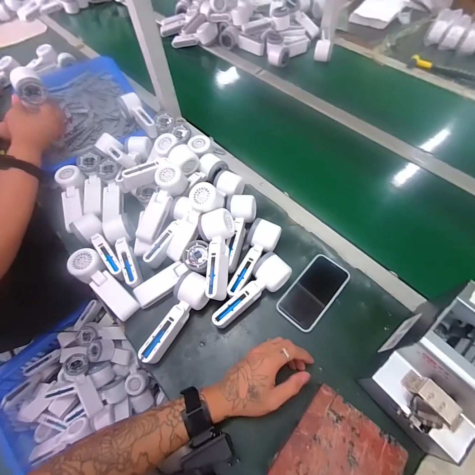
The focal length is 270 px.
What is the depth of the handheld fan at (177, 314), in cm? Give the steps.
Edge pixels: (201, 275), (151, 364)
True span: about 17.8 cm
Span in pixels = sqrt((201 - 151)^2 + (364 - 275)^2) = 102 px
Depth = focal length * true span / span in pixels = 270 * 17.8 / 102 = 47.1 cm
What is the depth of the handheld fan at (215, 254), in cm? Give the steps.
Edge pixels: (216, 209), (221, 300)
True span: about 16.6 cm
Span in pixels = sqrt((221 - 216)^2 + (300 - 209)^2) = 91 px
Depth = focal length * true span / span in pixels = 270 * 16.6 / 91 = 49.3 cm
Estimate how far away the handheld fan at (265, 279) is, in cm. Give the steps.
Edge pixels: (280, 258), (220, 329)
True span: about 16.7 cm
Span in pixels = sqrt((280 - 220)^2 + (329 - 258)^2) = 93 px
Depth = focal length * true span / span in pixels = 270 * 16.7 / 93 = 48.5 cm
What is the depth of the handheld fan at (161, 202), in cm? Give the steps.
Edge pixels: (175, 164), (148, 243)
True span: about 17.6 cm
Span in pixels = sqrt((175 - 148)^2 + (243 - 164)^2) = 83 px
Depth = focal length * true span / span in pixels = 270 * 17.6 / 83 = 57.3 cm
